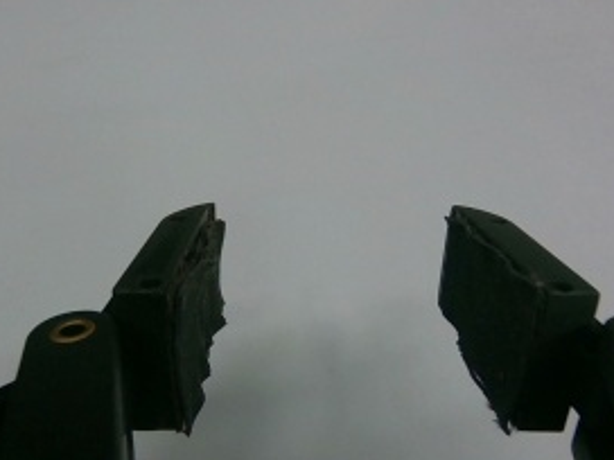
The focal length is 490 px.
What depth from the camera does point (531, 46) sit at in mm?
344

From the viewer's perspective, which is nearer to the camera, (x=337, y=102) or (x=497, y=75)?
(x=337, y=102)

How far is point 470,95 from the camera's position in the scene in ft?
0.974

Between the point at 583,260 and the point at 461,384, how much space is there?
9.0 cm

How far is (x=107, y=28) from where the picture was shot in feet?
1.029

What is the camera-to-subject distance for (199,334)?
0.288ft

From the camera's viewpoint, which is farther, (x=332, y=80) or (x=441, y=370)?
(x=332, y=80)

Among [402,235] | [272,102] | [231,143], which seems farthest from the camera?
[272,102]

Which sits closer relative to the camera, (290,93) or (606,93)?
(290,93)

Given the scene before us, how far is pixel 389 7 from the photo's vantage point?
1.203 feet

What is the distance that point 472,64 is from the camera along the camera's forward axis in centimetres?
32.2

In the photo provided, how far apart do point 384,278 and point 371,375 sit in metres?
0.043

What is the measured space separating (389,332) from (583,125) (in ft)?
0.627

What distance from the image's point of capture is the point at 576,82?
318 millimetres

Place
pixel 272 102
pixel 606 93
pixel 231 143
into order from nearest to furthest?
pixel 231 143 → pixel 272 102 → pixel 606 93

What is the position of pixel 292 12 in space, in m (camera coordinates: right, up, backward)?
(-0.011, 0.156, -0.349)

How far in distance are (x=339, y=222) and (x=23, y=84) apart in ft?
0.641

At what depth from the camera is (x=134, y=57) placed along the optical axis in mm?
293

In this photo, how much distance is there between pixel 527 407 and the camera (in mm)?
81

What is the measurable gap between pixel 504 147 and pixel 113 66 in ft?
0.746

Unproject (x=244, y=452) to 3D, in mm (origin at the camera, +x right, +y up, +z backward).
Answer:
(-19, -70, -152)

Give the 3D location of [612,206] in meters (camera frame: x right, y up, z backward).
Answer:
(0.149, 0.012, -0.243)

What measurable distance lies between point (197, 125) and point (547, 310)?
8.48 inches
